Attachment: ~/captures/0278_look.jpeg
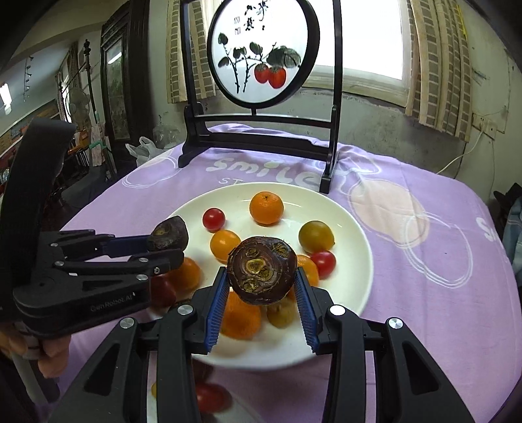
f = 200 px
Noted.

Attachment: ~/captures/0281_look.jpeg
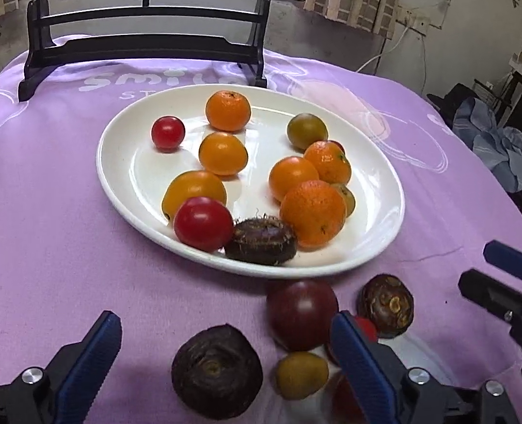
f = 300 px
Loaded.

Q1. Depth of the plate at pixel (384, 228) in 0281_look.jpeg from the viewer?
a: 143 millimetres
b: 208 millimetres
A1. b

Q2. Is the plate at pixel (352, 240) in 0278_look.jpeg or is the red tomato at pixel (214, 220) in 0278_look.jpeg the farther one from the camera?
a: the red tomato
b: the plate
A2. a

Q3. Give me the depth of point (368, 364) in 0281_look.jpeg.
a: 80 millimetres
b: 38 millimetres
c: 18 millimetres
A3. a

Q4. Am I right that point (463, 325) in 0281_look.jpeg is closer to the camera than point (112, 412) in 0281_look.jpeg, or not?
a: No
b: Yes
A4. a

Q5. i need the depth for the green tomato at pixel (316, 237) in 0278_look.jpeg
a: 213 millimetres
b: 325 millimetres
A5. a

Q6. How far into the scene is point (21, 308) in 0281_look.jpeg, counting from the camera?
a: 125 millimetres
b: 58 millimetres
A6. a

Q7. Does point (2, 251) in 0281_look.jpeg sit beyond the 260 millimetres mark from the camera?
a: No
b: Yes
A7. a

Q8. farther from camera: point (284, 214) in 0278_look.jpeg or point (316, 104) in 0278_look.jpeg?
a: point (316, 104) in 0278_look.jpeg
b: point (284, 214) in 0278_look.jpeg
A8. a

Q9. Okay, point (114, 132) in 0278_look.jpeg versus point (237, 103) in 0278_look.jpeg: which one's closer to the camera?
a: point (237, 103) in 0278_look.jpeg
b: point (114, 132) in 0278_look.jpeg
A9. a

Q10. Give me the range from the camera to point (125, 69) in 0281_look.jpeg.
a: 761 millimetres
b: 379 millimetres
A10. b

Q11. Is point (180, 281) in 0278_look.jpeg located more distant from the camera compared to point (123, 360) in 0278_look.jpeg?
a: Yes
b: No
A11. a

